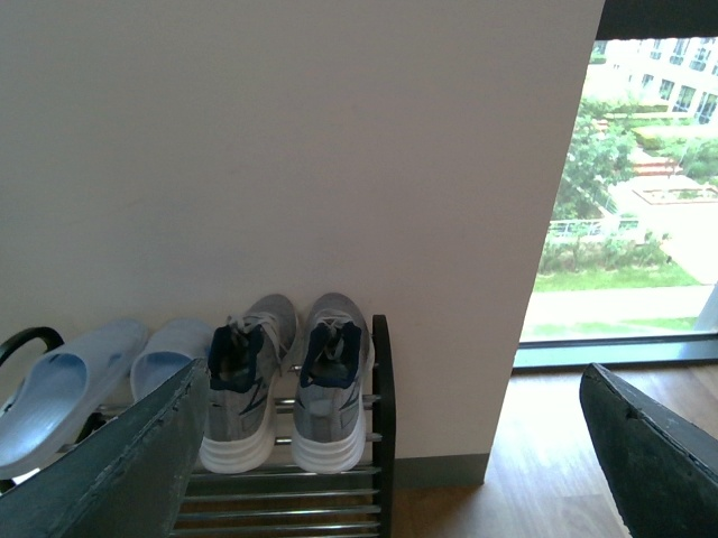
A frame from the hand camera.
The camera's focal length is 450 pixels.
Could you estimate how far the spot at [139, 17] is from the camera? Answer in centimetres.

47.1

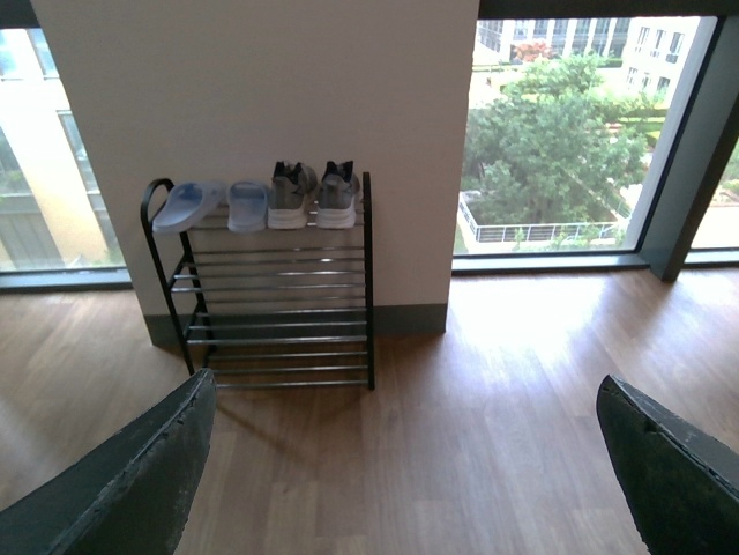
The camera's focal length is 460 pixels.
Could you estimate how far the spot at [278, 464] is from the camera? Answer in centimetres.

99.3

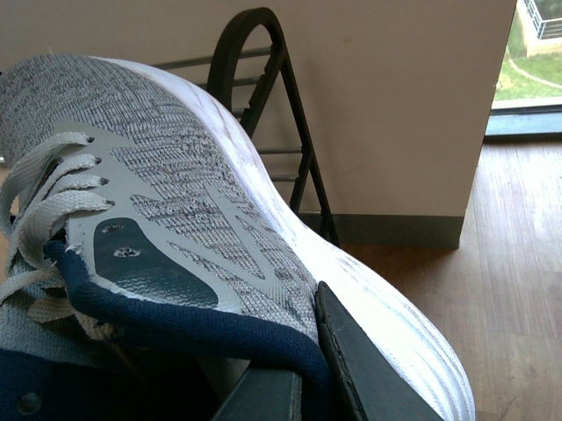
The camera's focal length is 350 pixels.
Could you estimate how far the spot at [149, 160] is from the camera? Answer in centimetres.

11.0

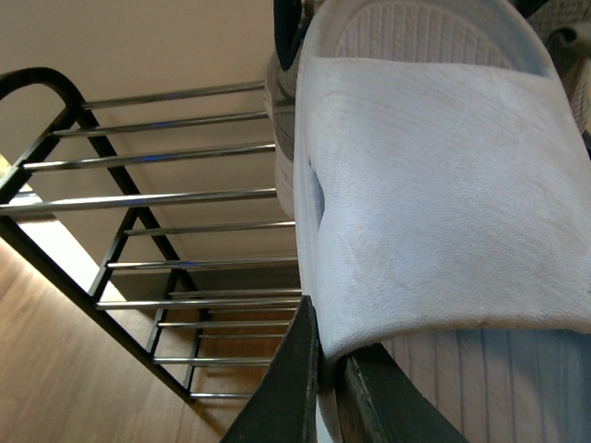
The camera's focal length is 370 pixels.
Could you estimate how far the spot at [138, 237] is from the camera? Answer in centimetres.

61.3

